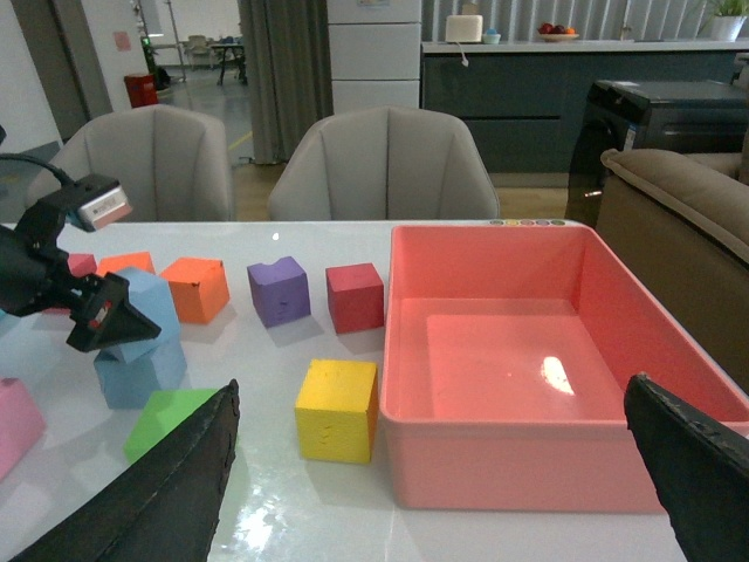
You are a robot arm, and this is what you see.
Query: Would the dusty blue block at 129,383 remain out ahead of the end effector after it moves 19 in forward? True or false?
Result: False.
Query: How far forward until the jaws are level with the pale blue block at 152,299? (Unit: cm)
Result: 28.5 cm.
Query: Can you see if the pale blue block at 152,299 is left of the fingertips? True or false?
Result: True.
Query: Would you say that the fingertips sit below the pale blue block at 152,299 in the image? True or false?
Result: True.
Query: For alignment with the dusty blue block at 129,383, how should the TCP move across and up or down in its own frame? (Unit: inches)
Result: 9.6 in left, 9.2 in down.
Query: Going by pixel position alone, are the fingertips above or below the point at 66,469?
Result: Above.
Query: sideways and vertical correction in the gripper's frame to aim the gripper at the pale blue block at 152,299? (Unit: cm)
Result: 21.3 cm left, 15.3 cm down.
